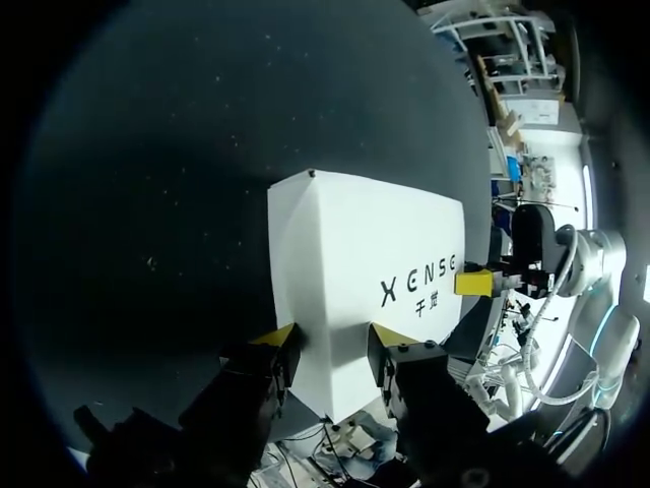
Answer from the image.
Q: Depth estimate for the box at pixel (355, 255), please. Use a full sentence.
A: The z-distance from the camera to the box at pixel (355, 255) is 10.5 centimeters.
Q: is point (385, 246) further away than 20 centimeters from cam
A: Nope
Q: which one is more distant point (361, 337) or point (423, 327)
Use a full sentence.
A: Between point (361, 337) and point (423, 327), the one lying at greater depth is point (423, 327).
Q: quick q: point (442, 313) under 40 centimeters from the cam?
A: Yep
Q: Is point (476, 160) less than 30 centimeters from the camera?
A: Nope
